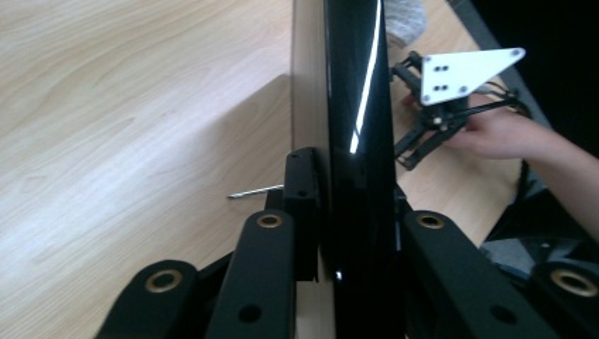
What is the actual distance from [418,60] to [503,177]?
0.830ft

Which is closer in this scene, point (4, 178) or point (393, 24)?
point (4, 178)

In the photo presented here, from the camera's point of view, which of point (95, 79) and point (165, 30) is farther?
point (165, 30)

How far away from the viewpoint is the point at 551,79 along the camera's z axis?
1.846 feet

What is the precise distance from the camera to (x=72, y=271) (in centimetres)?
27.3

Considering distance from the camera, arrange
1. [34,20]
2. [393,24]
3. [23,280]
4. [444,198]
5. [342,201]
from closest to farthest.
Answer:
[342,201] → [23,280] → [34,20] → [393,24] → [444,198]

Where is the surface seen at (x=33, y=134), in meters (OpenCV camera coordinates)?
(-0.244, -0.032, 0.278)

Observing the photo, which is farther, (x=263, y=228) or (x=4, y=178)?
(x=4, y=178)

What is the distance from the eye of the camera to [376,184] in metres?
0.073

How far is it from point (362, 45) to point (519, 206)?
1.796 ft

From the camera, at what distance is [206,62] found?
0.345 meters

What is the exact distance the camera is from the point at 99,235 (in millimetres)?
284

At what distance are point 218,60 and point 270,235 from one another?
1.063ft

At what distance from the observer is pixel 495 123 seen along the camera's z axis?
1.107 ft

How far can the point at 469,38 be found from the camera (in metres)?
0.503

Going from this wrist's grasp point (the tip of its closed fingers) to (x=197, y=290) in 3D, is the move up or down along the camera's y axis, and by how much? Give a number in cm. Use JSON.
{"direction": "down", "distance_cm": 2.2}

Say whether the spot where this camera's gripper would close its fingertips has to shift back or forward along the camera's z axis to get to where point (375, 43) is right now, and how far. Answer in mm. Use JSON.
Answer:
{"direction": "back", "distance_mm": 34}

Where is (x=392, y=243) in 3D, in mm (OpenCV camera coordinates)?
(21, 17, 71)

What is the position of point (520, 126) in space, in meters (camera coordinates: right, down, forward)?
(0.245, -0.048, 0.337)

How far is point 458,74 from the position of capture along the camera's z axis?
28.5cm

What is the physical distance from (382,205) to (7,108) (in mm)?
354

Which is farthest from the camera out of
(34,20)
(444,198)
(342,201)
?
(444,198)

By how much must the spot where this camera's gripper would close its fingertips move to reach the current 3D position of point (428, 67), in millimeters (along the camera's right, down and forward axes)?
(116, -102, 185)

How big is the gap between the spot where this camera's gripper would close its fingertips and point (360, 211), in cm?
4.1

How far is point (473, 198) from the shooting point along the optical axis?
1.475ft

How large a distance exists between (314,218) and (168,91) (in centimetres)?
29.8

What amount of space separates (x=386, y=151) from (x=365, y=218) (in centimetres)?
1.7
